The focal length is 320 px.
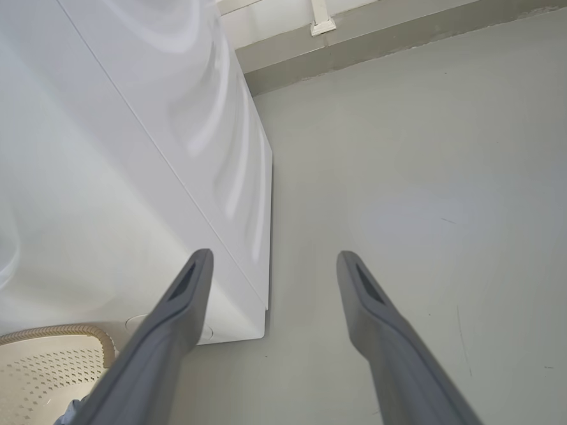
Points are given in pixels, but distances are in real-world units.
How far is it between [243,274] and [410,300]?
196mm

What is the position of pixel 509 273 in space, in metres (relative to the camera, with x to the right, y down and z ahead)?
(0.252, 0.068, 0.360)

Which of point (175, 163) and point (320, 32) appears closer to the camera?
point (175, 163)

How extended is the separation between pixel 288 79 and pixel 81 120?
73.1 cm

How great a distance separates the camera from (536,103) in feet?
1.691

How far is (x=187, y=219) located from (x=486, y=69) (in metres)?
0.661

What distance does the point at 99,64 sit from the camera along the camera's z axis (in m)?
0.183

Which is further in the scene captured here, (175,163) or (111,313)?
(111,313)

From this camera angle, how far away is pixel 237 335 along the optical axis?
384mm

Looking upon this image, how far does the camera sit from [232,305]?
323mm

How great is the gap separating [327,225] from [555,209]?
0.282 meters

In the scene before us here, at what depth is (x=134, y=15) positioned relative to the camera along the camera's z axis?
23.0 centimetres

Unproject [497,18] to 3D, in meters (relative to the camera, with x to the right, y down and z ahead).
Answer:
(0.490, -0.443, 0.716)

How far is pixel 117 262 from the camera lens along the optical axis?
26.1cm

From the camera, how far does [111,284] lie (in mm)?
291

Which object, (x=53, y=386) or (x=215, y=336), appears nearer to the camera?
(x=215, y=336)

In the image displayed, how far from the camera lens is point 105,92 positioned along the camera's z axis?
0.185 metres

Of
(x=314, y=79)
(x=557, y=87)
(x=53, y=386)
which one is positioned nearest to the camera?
(x=53, y=386)

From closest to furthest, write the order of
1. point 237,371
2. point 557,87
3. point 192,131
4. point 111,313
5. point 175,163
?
point 175,163 → point 192,131 → point 111,313 → point 237,371 → point 557,87

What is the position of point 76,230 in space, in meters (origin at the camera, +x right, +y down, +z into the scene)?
(-0.157, 0.014, 0.229)

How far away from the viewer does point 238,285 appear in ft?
1.102

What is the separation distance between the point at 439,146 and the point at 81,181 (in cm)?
51.6

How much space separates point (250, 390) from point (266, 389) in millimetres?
21
